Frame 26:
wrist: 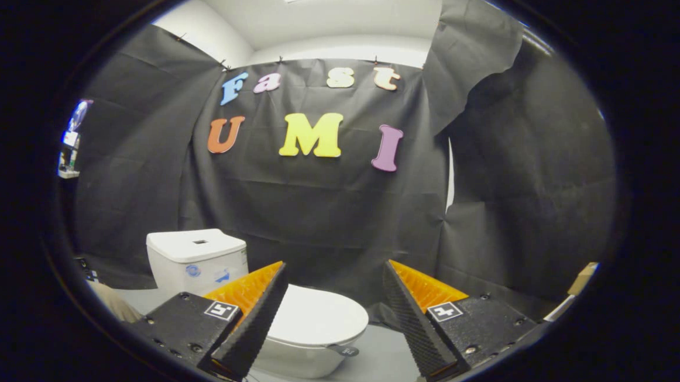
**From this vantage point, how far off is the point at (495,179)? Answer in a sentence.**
The depth is 55.4 cm.

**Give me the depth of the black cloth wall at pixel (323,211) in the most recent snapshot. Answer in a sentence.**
It's about 112.9 cm away.

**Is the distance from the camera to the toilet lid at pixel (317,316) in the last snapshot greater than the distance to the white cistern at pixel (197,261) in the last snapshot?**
yep

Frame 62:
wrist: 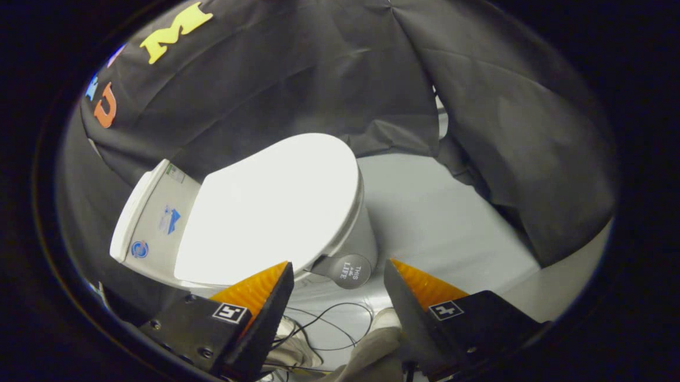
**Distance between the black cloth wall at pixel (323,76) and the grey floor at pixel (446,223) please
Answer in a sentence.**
It's about 89.4 cm.

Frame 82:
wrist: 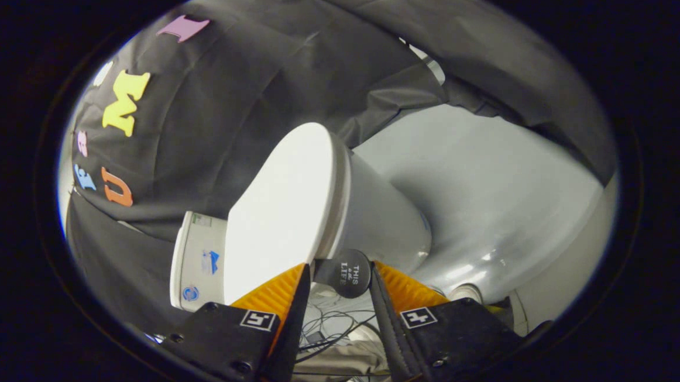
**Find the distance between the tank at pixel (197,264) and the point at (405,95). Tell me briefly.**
Roughly 106.9 cm in a straight line.

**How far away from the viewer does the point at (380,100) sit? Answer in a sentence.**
It's about 78.9 cm away.

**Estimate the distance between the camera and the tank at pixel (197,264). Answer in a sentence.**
Its depth is about 37.2 cm.

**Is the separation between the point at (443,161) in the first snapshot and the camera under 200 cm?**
yep

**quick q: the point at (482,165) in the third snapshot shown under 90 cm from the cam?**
yep

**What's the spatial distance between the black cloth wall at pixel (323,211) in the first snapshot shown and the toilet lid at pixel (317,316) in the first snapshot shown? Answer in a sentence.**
It's about 73.3 cm.

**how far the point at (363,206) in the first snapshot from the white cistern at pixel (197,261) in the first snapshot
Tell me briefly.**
About 92.0 cm.

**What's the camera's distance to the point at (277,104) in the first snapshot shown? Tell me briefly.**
Maybe 116.6 cm.

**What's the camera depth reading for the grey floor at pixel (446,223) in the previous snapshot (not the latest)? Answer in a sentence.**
That's 60.4 cm.

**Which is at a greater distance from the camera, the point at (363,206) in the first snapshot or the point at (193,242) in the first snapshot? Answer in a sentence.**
I think the point at (363,206) in the first snapshot.

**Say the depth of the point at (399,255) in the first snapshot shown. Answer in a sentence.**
It's 105.4 cm away.

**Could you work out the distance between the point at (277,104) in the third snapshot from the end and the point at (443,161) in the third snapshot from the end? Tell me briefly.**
Straight line: 117.7 cm.

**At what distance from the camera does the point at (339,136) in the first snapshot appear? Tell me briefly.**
Roughly 113.0 cm from the viewpoint.

